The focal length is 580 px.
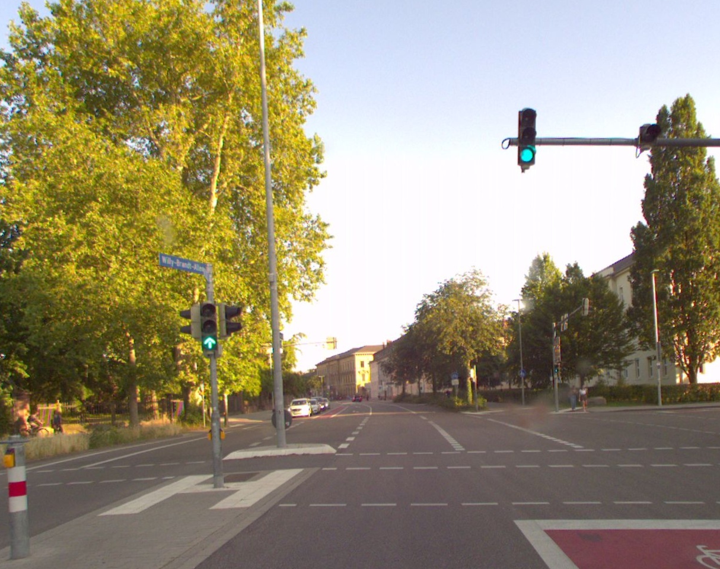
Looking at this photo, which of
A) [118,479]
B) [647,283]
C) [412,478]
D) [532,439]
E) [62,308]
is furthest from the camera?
[647,283]

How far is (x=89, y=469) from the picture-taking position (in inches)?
598

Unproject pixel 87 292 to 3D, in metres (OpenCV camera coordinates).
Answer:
(-11.47, 0.43, 25.43)

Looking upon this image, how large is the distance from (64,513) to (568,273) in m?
45.1

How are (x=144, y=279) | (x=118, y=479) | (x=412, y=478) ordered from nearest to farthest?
(x=412, y=478)
(x=118, y=479)
(x=144, y=279)

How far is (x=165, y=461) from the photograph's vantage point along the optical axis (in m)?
16.3

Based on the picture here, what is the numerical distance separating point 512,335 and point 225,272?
23.9 meters

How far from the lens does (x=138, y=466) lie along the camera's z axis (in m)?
15.1

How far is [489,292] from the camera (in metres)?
44.3

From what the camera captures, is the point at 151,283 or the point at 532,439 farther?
the point at 151,283

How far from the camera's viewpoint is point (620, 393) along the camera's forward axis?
4048 cm

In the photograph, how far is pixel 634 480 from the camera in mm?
9040

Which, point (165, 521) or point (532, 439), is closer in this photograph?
point (165, 521)

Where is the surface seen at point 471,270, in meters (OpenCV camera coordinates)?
(8.56, -0.92, 44.02)

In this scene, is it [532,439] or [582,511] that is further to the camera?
[532,439]

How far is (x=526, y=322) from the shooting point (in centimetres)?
5354

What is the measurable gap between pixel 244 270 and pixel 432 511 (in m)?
32.5

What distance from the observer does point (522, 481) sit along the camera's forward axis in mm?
9262

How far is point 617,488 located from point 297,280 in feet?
105

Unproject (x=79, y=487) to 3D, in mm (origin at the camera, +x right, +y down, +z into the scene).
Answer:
(-5630, 4038, 11419)

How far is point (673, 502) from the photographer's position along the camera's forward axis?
7.17 m

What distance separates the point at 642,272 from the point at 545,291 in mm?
7482

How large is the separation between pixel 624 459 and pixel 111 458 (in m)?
15.2
